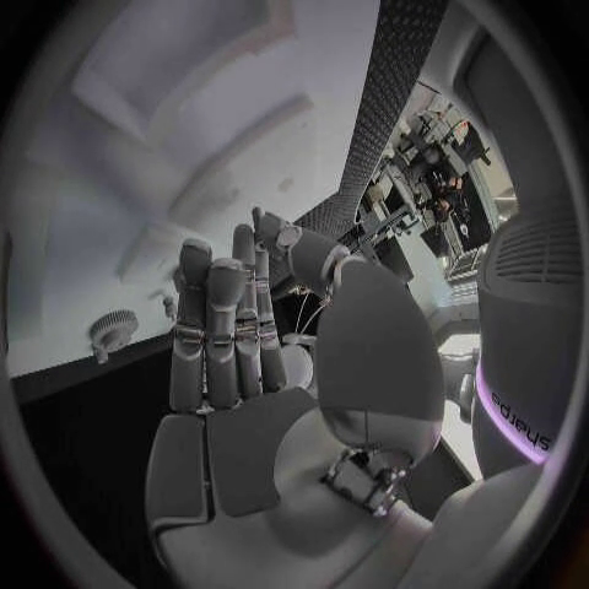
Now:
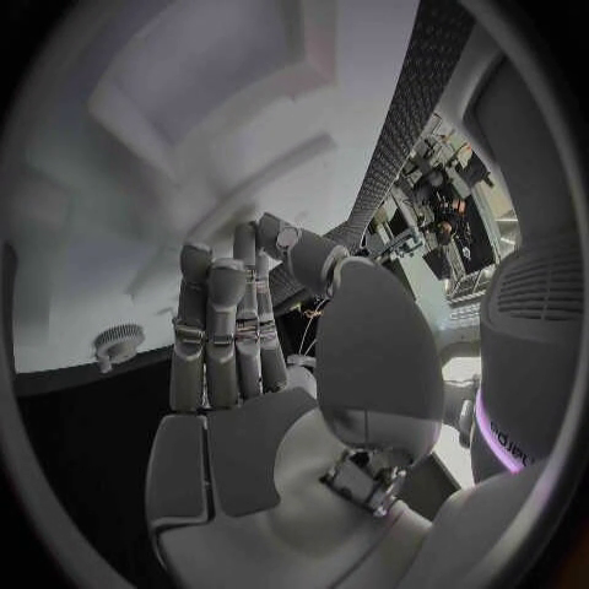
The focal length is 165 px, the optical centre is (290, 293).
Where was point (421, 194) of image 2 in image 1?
[417, 171]
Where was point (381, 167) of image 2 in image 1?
[368, 133]
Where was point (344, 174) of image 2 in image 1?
[328, 140]
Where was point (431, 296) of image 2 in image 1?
[429, 274]
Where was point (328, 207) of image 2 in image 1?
[315, 176]
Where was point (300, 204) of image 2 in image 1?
[283, 171]
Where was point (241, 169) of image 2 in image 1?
[218, 136]
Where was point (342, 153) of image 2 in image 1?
[324, 117]
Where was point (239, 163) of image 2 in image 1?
[216, 130]
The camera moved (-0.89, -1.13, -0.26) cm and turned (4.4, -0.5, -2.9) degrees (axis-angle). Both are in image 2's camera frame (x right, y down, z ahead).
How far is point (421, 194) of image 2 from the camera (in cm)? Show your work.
Match in image 1: (417, 171)
Lens distortion: too large to triangulate
Depth by eye ≈ 156.1 cm
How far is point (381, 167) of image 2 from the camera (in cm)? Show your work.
Match in image 1: (368, 133)
Lens distortion: too large to triangulate
Depth by eye ≈ 15.3 cm
